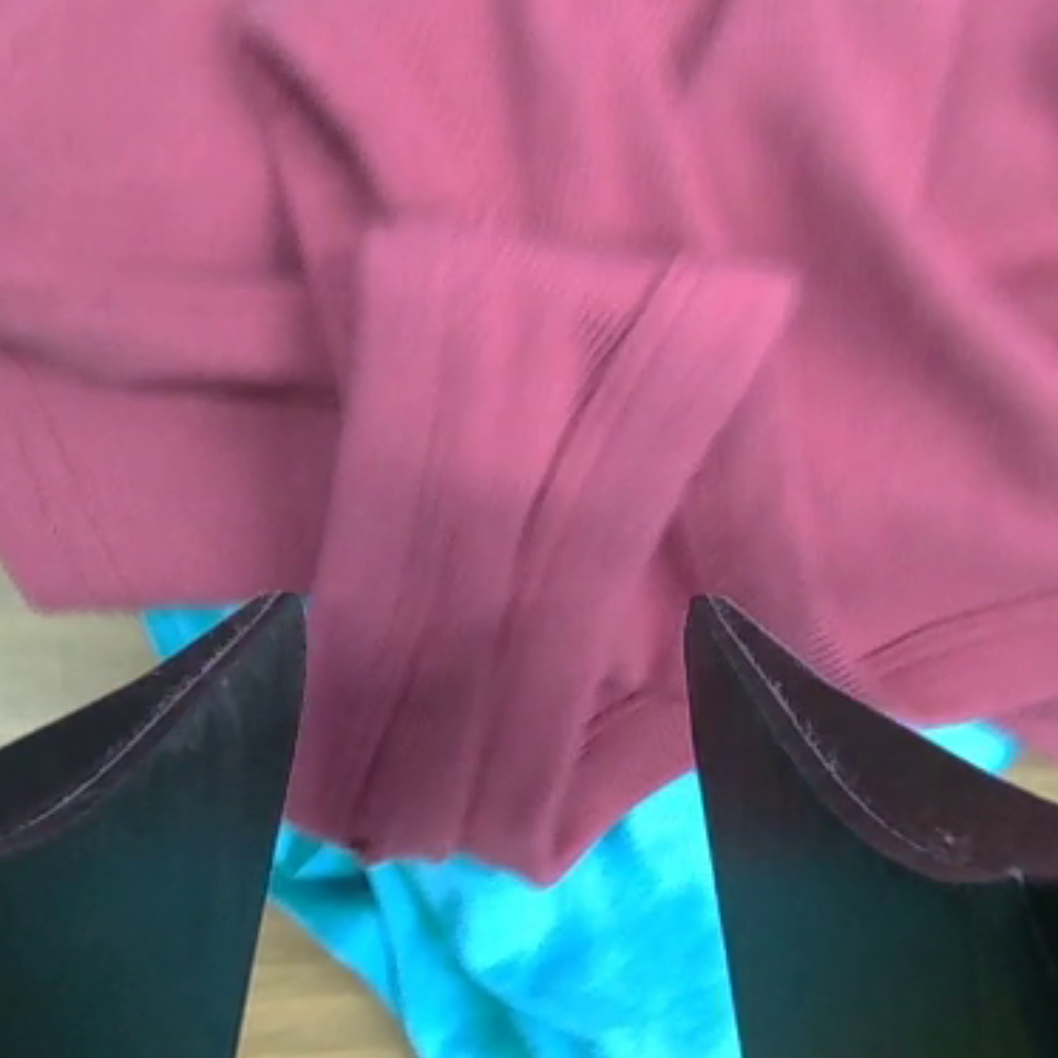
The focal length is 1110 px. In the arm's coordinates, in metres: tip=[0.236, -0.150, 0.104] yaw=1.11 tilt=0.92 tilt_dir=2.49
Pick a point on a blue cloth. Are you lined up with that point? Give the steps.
Blue cloth: at (568, 1011)
Where the gripper would land if it went straight down: (465, 613)
Error right in the image: about 0.024 m
Error up in the image: about -0.075 m
Image right, in the arm's axes = (cos(yaw), sin(yaw)) = (cos(1.11), sin(1.11)) = (0.445, 0.896)
Image up, in the arm's axes = (-sin(yaw), cos(yaw)) = (-0.896, 0.445)
Move = error right * image right + error up * image up = 0.024 * (0.445, 0.896) + (-0.075) * (-0.896, 0.445) = (0.078, -0.012) m
Target = tip + move = (0.236, -0.150) + (0.078, -0.012) = (0.314, -0.162) m
Distance to move = sqrt(0.078^2 + (-0.012)^2) = 0.079 m
Lined up (within 0.02 m)? 0.079 >= 0.02, so no
